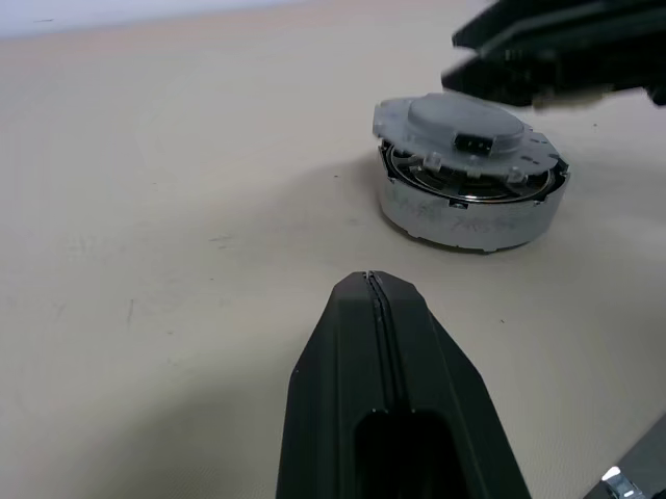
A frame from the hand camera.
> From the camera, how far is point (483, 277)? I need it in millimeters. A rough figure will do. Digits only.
180
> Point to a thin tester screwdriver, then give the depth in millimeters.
thin tester screwdriver not found
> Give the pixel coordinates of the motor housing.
(466, 172)
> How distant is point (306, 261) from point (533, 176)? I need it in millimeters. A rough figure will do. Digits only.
111
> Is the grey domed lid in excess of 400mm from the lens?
nope
